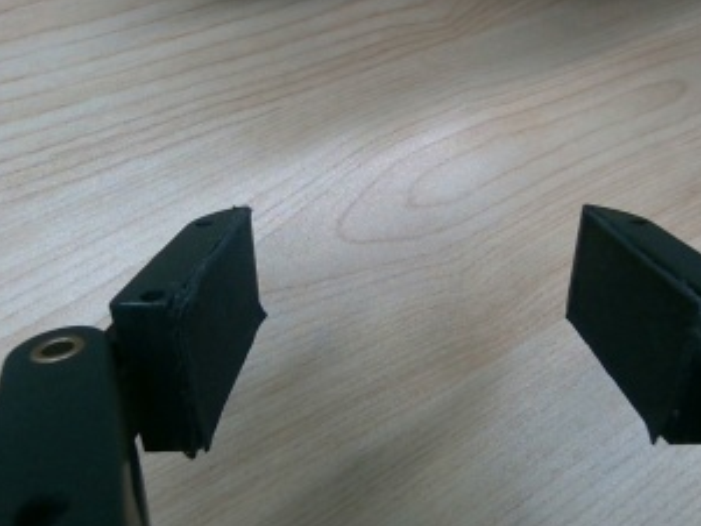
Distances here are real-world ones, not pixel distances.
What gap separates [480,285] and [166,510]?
3.46 inches

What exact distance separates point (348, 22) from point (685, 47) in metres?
0.116

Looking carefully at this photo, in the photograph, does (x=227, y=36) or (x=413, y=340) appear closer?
(x=413, y=340)

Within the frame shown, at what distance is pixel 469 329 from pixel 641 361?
0.159 feet

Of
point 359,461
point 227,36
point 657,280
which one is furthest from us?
point 227,36

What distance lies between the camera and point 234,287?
9.5 cm

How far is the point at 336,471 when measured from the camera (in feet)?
0.365

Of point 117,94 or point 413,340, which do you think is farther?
point 117,94

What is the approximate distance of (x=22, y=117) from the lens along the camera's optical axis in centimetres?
14.5

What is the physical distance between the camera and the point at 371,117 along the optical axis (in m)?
0.149

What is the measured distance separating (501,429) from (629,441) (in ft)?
0.102

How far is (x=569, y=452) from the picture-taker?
0.113 m

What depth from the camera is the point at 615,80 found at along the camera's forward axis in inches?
6.19

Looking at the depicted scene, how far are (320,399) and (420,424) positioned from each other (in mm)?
24

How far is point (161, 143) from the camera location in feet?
0.469

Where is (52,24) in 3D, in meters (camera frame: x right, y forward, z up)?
(-0.090, 0.158, 0.072)

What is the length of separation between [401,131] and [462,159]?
0.019 metres

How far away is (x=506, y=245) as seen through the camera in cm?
13.3

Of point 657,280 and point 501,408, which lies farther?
point 501,408

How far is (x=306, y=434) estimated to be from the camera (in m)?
0.114

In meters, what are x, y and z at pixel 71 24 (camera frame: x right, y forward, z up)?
(-0.085, 0.159, 0.073)

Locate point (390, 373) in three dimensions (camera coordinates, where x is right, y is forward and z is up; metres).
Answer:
(0.010, 0.120, -0.026)

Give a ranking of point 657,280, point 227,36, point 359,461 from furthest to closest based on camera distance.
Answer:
point 227,36, point 359,461, point 657,280
